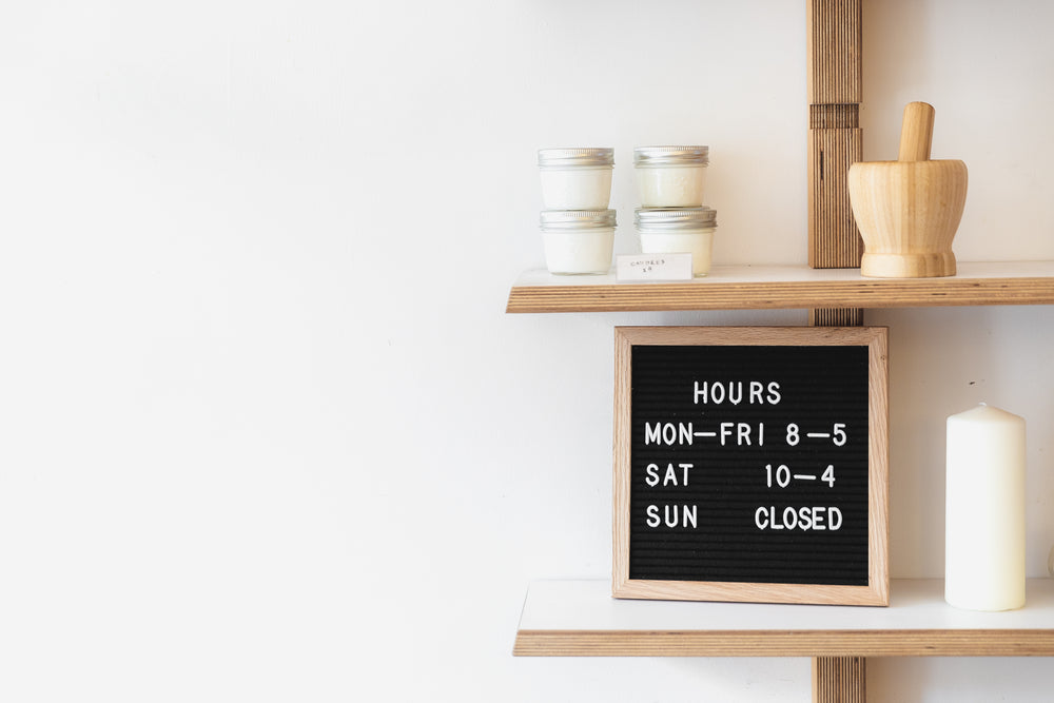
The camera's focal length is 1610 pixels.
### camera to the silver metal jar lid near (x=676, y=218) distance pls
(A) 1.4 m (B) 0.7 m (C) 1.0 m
(A)

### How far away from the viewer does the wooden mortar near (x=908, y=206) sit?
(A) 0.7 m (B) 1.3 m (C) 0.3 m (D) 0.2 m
(B)

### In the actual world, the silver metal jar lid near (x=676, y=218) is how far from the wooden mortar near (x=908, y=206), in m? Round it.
0.2 m.

